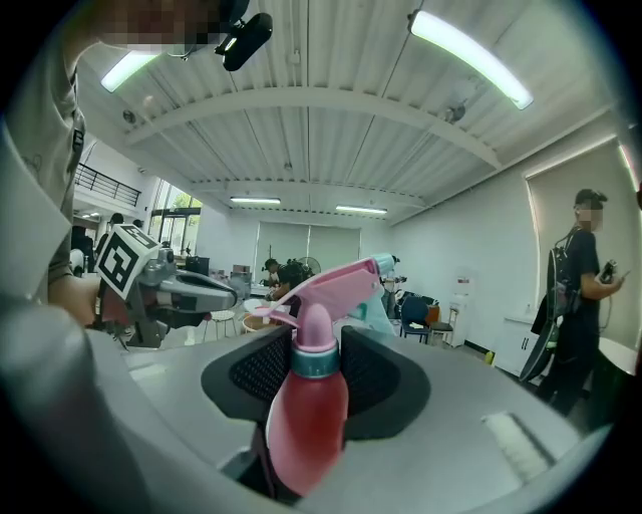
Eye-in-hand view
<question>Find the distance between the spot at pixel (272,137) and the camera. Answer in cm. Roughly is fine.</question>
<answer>168cm.</answer>
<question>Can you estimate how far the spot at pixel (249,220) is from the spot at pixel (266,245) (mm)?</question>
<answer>1037mm.</answer>
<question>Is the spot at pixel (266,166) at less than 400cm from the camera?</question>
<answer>Yes.</answer>
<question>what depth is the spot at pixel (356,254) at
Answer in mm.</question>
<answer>4703mm.</answer>
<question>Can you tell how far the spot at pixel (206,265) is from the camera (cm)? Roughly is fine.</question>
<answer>419cm.</answer>
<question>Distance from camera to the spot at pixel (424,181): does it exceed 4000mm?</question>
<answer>No.</answer>
